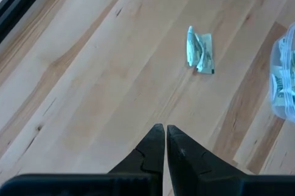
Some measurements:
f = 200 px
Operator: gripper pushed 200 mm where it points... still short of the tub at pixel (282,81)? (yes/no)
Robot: no
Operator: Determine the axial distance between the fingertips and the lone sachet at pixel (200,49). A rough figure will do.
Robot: around 204 mm
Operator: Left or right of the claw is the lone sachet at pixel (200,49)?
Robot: right
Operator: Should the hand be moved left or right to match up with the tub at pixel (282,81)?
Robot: right
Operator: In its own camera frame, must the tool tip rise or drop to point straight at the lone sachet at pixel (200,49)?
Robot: up
